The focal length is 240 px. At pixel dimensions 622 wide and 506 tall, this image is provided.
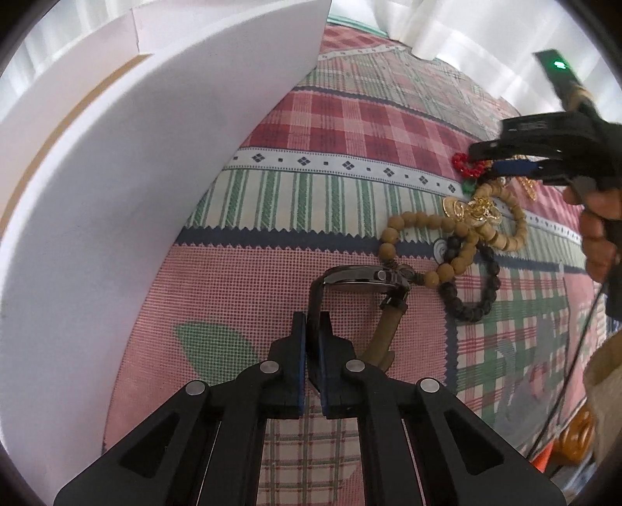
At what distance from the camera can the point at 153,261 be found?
0.117m

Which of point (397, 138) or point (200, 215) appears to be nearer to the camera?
point (200, 215)

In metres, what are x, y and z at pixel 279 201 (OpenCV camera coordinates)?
(-0.019, -0.036, 0.152)

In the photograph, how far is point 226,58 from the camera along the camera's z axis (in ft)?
0.280

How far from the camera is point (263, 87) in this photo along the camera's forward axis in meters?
0.142

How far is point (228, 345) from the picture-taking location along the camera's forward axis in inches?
4.74

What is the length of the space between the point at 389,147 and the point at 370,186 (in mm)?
53

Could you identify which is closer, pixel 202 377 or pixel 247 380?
pixel 247 380

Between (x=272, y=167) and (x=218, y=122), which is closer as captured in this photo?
(x=218, y=122)

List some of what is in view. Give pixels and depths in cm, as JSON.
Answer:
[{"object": "watch", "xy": [364, 277], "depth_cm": 11.0}, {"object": "white box", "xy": [117, 202], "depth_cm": 7.2}, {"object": "patchwork cloth", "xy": [241, 280], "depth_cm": 13.2}]

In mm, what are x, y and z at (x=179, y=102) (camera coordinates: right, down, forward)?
(-57, -68, 78)

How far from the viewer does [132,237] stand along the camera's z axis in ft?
0.298

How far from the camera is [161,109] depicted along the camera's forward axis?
70 millimetres

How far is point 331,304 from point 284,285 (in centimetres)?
2.8

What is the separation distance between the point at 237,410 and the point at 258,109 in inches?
7.37

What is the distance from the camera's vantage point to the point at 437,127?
0.211 m

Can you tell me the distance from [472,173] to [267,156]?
190mm

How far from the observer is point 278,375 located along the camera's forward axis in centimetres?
7.0
